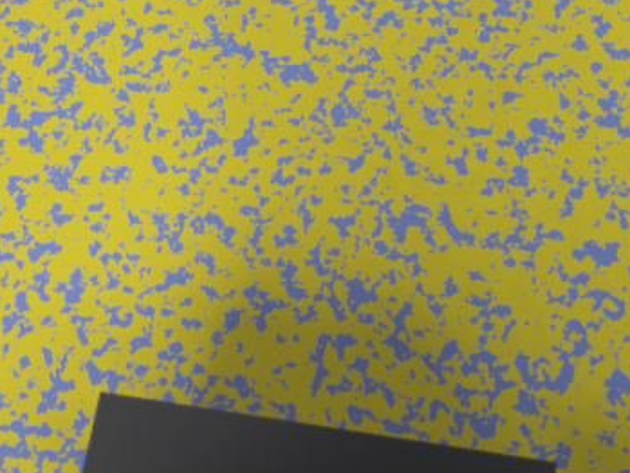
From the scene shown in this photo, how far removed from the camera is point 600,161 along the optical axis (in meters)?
0.175

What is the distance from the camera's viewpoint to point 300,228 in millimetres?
170

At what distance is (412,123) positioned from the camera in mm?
180

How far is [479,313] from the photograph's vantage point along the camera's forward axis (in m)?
0.161

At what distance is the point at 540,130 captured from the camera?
17.9cm

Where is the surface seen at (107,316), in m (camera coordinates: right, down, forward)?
(-0.051, 0.020, 0.162)

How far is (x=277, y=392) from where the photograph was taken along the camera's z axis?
6.10 inches

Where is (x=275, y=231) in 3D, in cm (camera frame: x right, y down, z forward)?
(-1.0, -0.1, 17.0)

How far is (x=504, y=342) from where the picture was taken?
159 millimetres

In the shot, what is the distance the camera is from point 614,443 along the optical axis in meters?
0.150

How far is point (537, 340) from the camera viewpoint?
15.9 cm

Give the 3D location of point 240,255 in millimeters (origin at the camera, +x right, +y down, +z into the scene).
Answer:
(-18, 5, 168)
